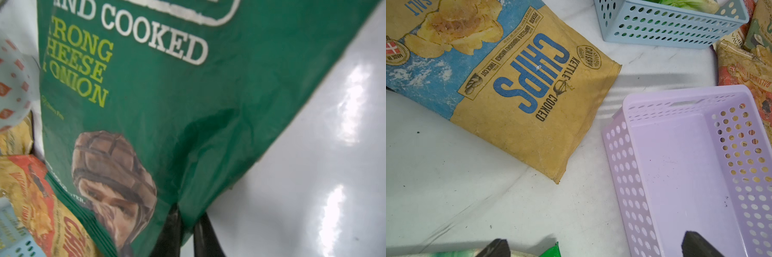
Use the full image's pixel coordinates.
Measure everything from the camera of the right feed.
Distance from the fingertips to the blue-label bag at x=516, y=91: 18 centimetres.
